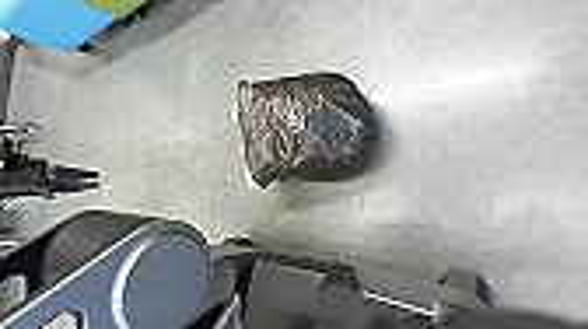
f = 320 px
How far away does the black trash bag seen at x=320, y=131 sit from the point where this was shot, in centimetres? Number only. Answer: 67.9
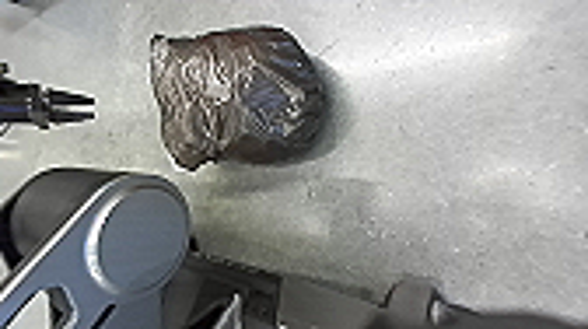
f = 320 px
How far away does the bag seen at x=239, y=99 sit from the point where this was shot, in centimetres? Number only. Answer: 52.6
